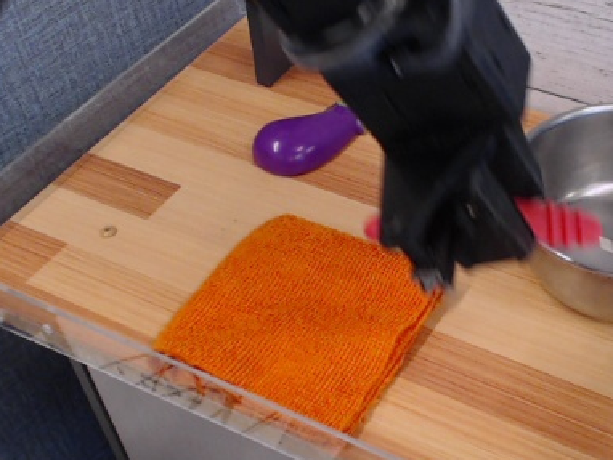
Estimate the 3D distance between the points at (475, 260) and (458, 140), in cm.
6.4
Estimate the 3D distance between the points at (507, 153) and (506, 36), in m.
0.061
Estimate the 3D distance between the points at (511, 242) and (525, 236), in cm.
1.0
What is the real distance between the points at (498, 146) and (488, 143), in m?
0.004
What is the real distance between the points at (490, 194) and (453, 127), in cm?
2.8
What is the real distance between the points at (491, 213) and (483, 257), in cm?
3.8
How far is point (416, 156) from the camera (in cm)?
29.1
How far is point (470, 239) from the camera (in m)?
0.329
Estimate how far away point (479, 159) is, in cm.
34.0
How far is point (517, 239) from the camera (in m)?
0.318
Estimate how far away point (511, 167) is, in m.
0.341
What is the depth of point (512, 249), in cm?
32.0
